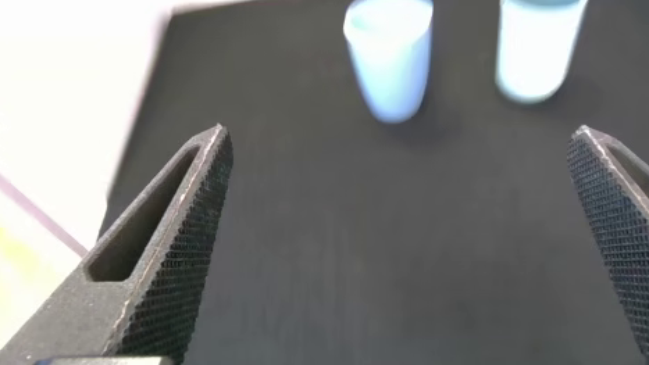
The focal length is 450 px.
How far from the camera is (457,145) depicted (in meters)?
0.422

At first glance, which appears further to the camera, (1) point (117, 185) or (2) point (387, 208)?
(1) point (117, 185)

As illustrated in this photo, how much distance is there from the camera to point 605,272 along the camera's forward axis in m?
0.311

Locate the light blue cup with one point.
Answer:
(389, 35)

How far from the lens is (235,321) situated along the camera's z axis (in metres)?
0.351

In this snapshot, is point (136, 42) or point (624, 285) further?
point (136, 42)

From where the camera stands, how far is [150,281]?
0.273 ft

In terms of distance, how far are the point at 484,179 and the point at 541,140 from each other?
0.237ft

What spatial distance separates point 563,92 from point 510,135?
82 mm

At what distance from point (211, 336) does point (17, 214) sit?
0.726ft

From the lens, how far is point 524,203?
0.364 meters

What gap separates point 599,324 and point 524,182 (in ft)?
0.427

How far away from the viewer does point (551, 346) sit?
0.945 feet

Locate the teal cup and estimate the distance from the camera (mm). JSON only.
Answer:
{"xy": [542, 34], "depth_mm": 366}

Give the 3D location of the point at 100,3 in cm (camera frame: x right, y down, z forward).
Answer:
(-27.5, -22.2, 56.4)

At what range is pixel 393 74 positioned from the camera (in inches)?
15.74

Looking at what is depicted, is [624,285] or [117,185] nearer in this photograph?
[624,285]

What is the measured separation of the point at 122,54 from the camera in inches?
22.94

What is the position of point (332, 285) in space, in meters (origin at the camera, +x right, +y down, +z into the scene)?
(0.007, 0.080, 0.354)
